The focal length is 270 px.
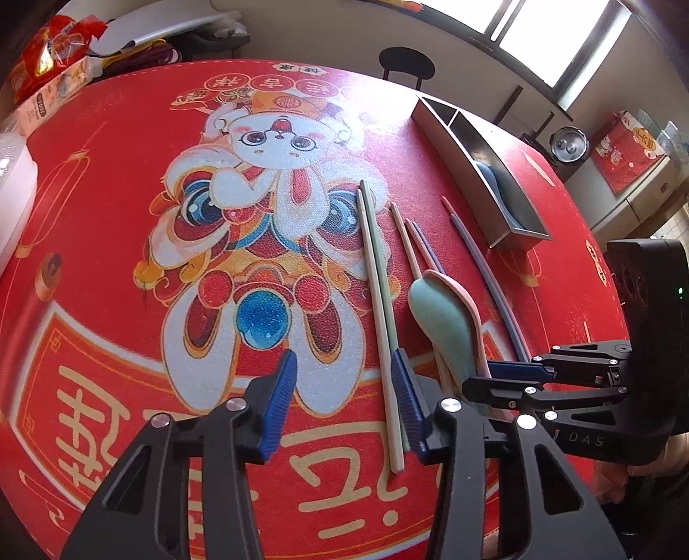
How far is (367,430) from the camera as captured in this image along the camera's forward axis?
0.476 feet

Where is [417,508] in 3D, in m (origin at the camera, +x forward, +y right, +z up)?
(0.125, 0.050, -0.147)

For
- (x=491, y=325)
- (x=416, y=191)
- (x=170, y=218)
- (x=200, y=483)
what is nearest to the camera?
(x=200, y=483)

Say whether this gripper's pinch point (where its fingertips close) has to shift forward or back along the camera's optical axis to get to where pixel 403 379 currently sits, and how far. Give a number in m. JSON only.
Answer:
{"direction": "back", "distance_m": 0.034}

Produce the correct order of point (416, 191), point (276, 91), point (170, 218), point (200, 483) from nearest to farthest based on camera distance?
point (200, 483) → point (170, 218) → point (416, 191) → point (276, 91)

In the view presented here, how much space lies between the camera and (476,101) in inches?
40.54

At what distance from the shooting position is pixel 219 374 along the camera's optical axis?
137 millimetres

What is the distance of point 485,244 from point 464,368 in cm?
15.7

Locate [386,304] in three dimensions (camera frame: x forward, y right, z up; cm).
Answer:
(18.4, 3.1, -1.3)

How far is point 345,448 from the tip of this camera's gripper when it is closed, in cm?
6.2

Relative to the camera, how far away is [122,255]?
14.7 centimetres

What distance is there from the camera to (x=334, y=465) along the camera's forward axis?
0.428 feet

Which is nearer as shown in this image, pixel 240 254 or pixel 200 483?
pixel 200 483

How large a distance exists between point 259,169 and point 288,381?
191 mm

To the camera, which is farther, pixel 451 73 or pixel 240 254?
pixel 451 73

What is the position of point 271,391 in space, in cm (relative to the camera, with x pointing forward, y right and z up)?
(8.6, -2.5, -3.7)

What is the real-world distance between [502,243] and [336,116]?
0.255 metres

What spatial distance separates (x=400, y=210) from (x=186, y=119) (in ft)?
0.893

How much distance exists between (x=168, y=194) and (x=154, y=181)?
2.7 centimetres

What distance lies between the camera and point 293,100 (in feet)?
0.966

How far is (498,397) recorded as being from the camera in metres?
0.128

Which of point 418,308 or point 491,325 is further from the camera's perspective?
point 491,325

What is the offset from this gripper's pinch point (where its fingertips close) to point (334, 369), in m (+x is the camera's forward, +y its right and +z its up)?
(0.027, -0.004, -0.016)

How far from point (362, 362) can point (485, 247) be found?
0.187 metres

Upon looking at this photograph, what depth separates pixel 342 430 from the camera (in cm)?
14.2

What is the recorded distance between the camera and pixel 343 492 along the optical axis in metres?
0.123

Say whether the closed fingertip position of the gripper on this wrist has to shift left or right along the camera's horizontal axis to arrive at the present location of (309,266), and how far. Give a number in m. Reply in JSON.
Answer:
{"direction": "left", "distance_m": 0.023}
